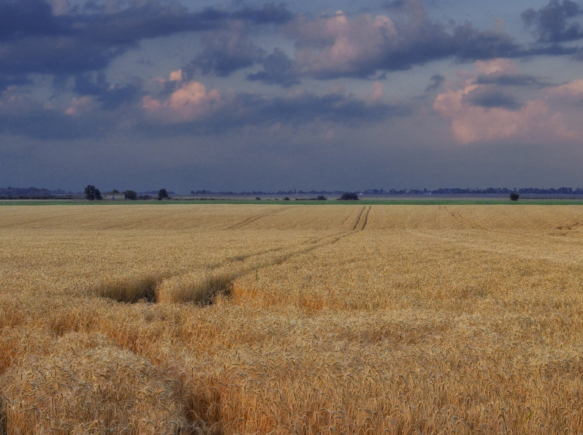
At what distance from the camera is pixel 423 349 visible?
813 cm

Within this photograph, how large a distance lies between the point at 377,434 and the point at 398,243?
27347 mm

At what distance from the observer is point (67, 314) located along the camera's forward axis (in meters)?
10.5

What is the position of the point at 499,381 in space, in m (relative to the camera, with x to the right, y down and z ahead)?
(2.53, 1.99, 6.53)

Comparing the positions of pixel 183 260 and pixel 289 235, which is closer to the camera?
pixel 183 260

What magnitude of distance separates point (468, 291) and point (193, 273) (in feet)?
27.9

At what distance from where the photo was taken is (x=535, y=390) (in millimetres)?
6078

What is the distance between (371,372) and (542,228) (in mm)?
58538

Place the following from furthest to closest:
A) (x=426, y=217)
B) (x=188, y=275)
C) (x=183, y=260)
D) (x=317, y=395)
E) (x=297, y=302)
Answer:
(x=426, y=217) > (x=183, y=260) > (x=188, y=275) > (x=297, y=302) > (x=317, y=395)

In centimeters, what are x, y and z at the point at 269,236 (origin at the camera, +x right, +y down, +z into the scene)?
(-167, 145, 3988)

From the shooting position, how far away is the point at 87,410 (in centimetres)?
531

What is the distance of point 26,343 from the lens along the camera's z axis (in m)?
8.40

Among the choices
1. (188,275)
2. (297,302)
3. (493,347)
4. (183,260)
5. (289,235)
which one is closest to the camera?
(493,347)

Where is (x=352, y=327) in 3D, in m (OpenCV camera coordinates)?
(1.11, 2.02, 9.68)

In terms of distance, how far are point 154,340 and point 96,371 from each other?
9.10ft

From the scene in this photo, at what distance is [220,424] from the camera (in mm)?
5564

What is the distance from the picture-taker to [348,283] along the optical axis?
1566 centimetres

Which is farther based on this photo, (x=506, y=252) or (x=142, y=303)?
(x=506, y=252)

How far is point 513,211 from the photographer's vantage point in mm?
78319

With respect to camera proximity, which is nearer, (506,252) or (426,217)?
(506,252)

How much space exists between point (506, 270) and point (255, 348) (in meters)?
14.1

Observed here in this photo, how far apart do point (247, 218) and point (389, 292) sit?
57.0 m

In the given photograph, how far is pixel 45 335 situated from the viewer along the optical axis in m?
8.93
